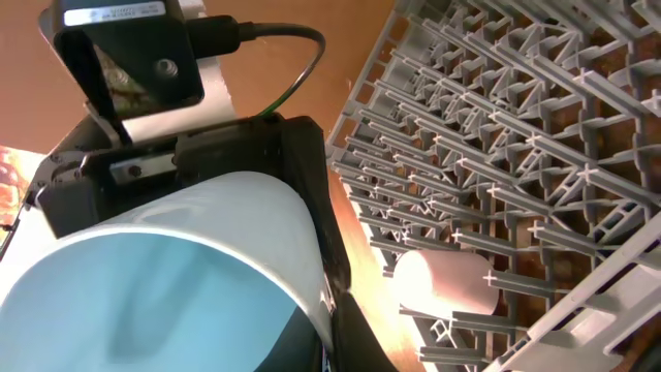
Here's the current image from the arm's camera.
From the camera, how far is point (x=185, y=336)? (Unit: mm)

Approx. 116 mm

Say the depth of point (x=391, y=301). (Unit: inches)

Approx. 20.2 in

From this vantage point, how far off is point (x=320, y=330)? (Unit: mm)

Approx. 72 mm

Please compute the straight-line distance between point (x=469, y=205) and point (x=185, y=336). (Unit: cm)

Approx. 38.8 cm

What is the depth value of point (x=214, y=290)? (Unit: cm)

Approx. 12.6 cm

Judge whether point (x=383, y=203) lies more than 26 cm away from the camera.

Yes

